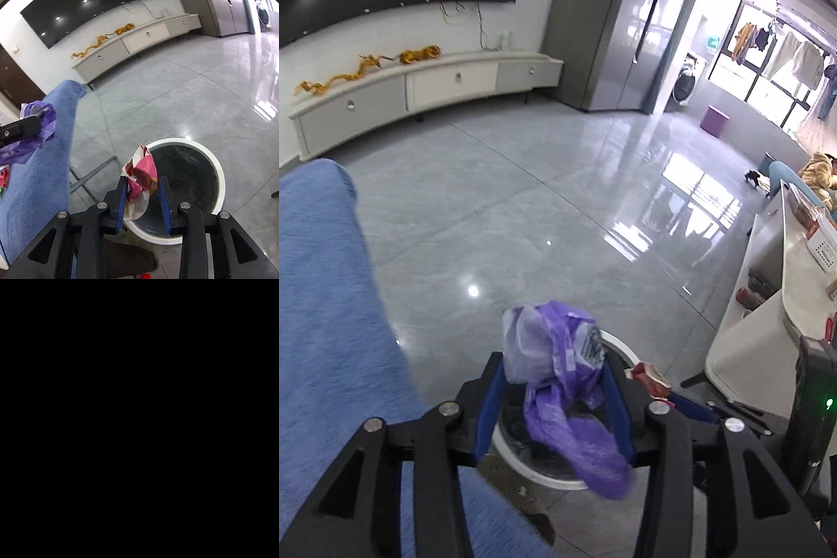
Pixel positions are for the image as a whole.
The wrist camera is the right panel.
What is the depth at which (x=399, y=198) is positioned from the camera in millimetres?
842

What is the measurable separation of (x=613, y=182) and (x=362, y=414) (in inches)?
48.40

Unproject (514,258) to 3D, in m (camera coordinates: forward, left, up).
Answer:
(0.781, 0.129, 0.061)

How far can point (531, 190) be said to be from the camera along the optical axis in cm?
99.3

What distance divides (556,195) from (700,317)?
27.51 inches

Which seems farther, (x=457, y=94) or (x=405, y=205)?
(x=457, y=94)

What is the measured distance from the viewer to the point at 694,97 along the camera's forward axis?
8.902ft

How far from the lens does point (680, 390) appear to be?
2.079ft

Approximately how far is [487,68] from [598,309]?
1.54 m

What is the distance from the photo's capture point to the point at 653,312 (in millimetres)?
768

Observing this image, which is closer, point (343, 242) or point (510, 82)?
point (343, 242)

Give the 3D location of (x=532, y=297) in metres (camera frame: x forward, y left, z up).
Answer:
(0.716, 0.071, -0.050)

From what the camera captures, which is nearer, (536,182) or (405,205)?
(405,205)

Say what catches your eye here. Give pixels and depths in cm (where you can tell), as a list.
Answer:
- long white cabinet (421, 90): 101.2 cm
- white-rimmed round bin (558, 477): 27.5 cm
- person (822, 171)
- pink wrapper (648, 378)
- blue rug (300, 301)
- crumpled purple plastic bag (558, 378): 10.7 cm

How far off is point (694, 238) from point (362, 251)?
117.0cm

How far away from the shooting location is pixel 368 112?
0.87m

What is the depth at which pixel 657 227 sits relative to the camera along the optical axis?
3.372ft

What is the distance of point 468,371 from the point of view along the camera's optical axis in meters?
0.56
